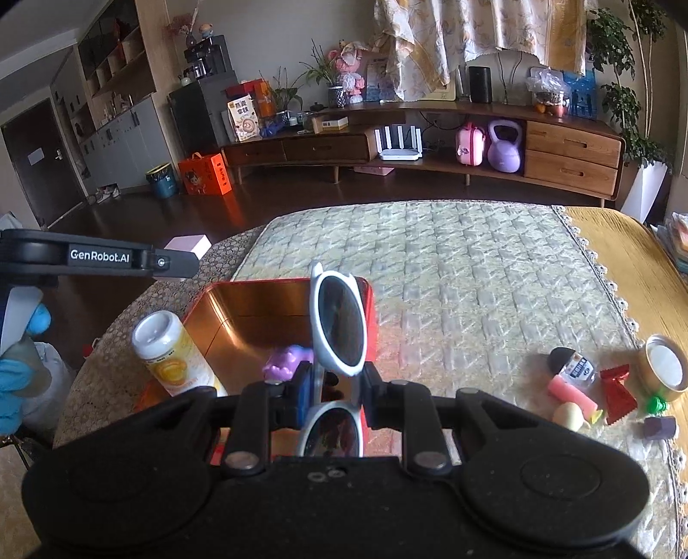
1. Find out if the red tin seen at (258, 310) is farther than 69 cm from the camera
no
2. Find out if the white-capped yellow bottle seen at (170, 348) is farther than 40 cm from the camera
no
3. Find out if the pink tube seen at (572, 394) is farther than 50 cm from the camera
no
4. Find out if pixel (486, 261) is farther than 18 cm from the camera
yes
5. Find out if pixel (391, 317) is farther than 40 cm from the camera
no
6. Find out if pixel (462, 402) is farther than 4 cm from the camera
yes
